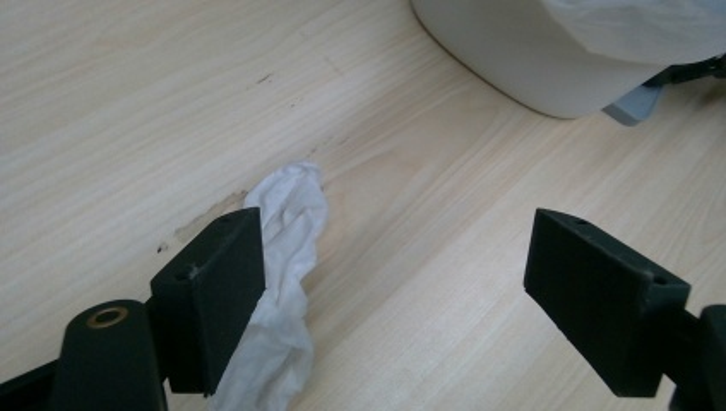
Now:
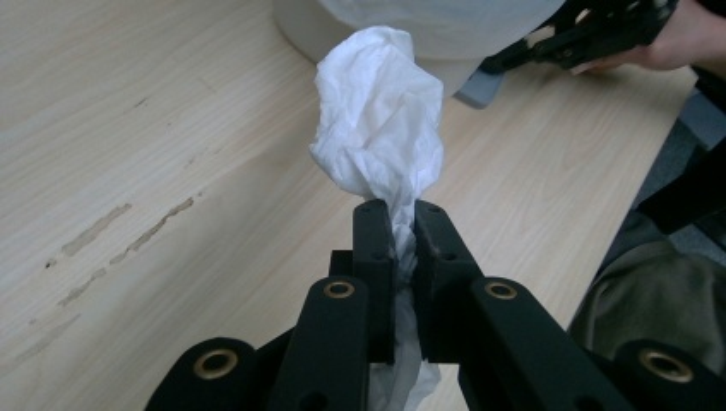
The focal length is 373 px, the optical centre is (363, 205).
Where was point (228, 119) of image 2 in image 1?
[355, 106]
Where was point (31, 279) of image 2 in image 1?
[142, 264]
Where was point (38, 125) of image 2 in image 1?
[160, 93]
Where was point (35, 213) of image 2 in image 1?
[150, 189]
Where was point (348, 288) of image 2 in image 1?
on the gripper
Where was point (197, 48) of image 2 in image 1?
[326, 25]
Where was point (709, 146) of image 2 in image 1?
out of view
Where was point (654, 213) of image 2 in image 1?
out of view
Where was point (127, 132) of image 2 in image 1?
[249, 110]
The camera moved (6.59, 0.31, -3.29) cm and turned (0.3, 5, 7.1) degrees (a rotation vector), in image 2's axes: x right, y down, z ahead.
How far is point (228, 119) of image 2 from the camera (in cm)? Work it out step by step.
Same point in image 1: (355, 106)
Lens distortion: small
Corrected for the turn = (355, 106) rotated by (-0.3, -5, -7.1) degrees = (310, 111)
Shift in x = 310 − 228 = 82 px
Pixels from centre = 310 − 363 = -53 px
Depth = (focal length × move right − pixels from centre × move ahead) / shift = (373 × 6.59 − (-53) × (-3.29)) / 82 = (2458.07 − 174.37) / 82 = 2283.7 / 82 = 27.8 cm
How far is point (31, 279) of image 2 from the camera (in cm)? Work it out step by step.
Same point in image 1: (142, 264)
Lens distortion: small
Corrected for the turn = (142, 264) rotated by (-0.3, -5, -7.1) degrees = (105, 300)
Shift in x = 105 − 31 = 74 px
Pixels from centre = 105 − 363 = -258 px
Depth = (focal length × move right − pixels from centre × move ahead) / shift = (373 × 6.59 − (-258) × (-3.29)) / 74 = (2458.07 − 848.82) / 74 = 1609.25 / 74 = 21.7 cm
